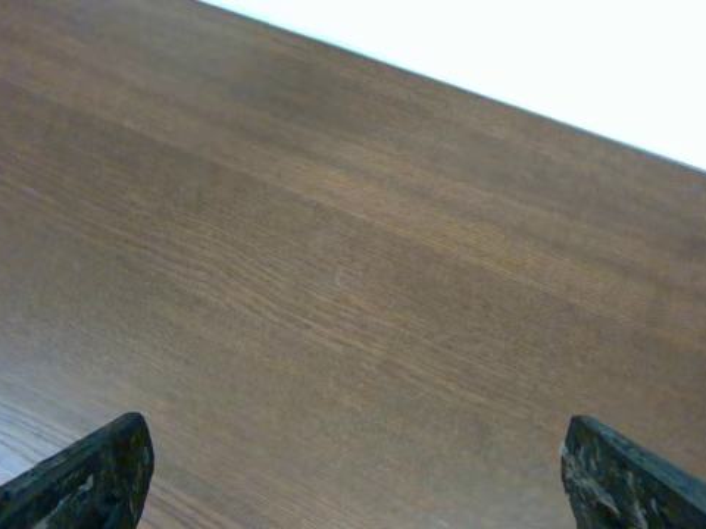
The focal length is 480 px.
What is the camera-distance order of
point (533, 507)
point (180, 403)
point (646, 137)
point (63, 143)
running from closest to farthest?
point (533, 507), point (180, 403), point (646, 137), point (63, 143)

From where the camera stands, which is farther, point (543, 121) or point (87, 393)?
point (543, 121)

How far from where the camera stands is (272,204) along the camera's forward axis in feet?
1.29

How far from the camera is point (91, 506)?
7.6cm

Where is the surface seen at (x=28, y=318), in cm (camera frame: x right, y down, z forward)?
(-25.3, 4.2, 37.3)

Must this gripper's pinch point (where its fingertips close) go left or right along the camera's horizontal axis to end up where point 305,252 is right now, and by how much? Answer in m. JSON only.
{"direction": "left", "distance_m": 0.039}

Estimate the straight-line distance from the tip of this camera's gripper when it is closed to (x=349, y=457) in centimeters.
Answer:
25.6

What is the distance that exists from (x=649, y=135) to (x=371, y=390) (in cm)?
29.7

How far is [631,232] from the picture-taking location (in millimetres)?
370

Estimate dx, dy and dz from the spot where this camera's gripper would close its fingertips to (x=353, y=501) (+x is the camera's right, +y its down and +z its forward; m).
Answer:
(0.000, 0.126, 0.227)

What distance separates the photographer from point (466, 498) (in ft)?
1.04

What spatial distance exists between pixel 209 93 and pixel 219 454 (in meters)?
0.30

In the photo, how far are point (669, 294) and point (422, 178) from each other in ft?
0.68

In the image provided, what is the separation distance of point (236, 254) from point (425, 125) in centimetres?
19.3

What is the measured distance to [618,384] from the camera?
1.101 feet

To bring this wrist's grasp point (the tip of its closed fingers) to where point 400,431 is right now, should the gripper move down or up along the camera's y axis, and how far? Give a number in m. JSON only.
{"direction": "down", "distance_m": 0.082}

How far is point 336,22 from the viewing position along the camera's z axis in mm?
412

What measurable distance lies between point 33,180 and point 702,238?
1.812ft

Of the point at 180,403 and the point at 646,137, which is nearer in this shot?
the point at 180,403

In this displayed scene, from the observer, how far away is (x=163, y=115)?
1.393 ft

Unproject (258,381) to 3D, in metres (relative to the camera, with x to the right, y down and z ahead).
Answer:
(-0.069, 0.085, 0.350)

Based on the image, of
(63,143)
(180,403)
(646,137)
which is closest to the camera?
(180,403)

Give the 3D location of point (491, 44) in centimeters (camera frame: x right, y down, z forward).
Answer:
(10.6, -16.8, 36.1)

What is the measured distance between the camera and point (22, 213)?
0.40 metres

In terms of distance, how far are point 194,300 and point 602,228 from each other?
32.3 cm

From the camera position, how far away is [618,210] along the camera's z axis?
0.38 meters

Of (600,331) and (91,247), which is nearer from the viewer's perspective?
(600,331)
